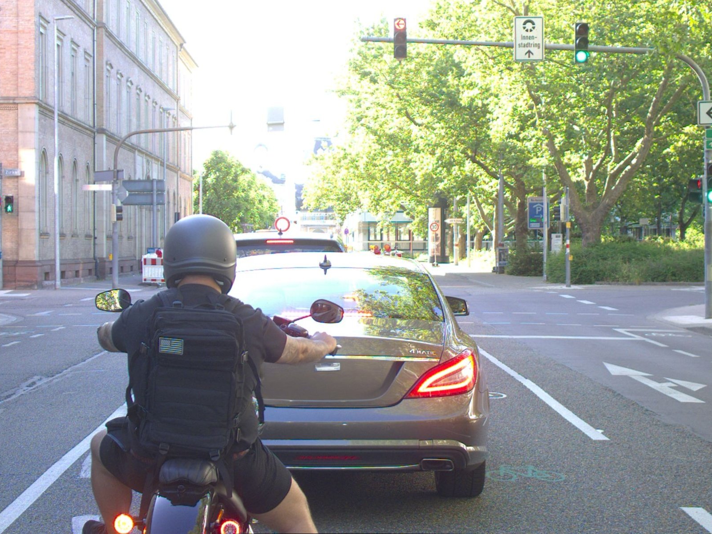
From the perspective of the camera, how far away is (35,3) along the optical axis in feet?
158

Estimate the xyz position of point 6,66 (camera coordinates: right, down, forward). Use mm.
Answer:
(-11184, -6364, 48625)

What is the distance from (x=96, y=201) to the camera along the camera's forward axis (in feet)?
190

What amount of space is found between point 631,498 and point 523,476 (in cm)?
93

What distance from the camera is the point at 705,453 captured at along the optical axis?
11.3 m

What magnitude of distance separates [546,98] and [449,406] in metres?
48.1

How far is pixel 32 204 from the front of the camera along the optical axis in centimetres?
4819

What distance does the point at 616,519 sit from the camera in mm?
8564

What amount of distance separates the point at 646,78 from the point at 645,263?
7.69 meters

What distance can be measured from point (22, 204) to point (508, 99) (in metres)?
21.7

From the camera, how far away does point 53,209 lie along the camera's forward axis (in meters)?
48.7

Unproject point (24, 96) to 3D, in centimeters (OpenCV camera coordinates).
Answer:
(-1049, -534, 4806)

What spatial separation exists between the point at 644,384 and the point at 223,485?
487 inches

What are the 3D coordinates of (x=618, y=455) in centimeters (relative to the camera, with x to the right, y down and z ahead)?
(190, 136, 1107)

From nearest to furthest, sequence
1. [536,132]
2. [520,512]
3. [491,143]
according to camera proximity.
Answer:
1. [520,512]
2. [536,132]
3. [491,143]

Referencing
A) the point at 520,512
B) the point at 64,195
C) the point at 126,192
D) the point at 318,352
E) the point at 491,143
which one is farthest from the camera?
the point at 491,143

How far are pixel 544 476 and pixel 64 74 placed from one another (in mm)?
43431

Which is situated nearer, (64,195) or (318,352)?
(318,352)

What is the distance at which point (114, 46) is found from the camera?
199 feet

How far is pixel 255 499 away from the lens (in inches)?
203

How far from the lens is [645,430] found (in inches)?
498

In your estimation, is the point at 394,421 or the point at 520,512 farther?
the point at 520,512

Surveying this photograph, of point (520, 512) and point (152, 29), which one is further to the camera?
point (152, 29)
